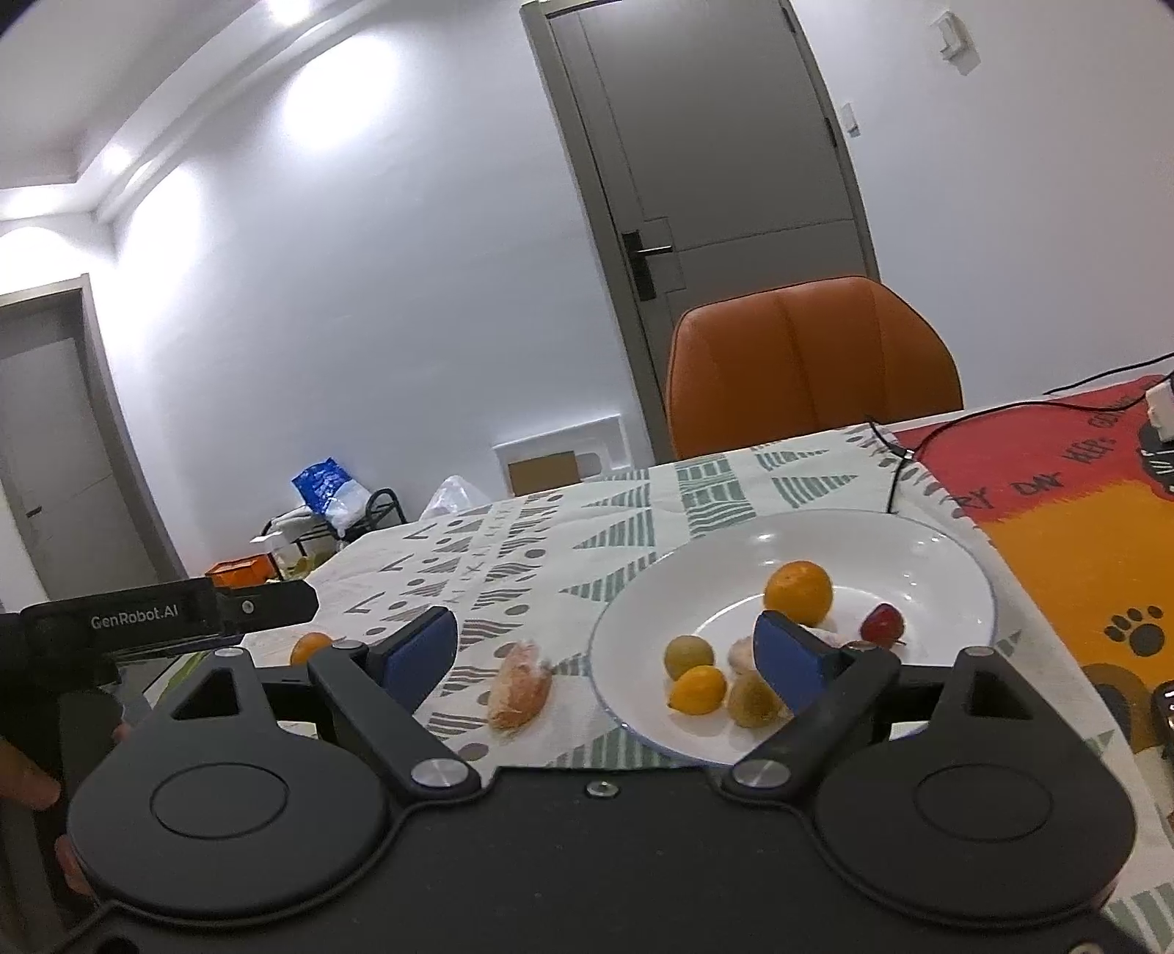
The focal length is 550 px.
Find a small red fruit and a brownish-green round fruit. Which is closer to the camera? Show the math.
Small red fruit: at (882, 627), depth ≈ 23.8 cm
Brownish-green round fruit: at (687, 650), depth ≈ 26.8 cm
Comparison: 23.8 < 26.8
Answer: small red fruit
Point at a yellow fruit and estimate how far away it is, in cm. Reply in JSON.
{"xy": [797, 591], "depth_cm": 27.5}
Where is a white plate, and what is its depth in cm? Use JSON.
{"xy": [878, 558], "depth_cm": 29.1}
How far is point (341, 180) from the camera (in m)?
1.65
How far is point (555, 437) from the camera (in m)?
1.86
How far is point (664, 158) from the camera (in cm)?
152.8
